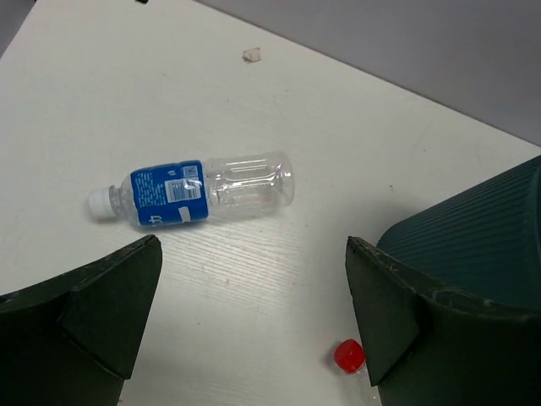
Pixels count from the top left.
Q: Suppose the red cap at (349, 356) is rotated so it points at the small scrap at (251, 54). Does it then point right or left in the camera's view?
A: left
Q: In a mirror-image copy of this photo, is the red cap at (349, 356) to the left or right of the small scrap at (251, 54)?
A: left
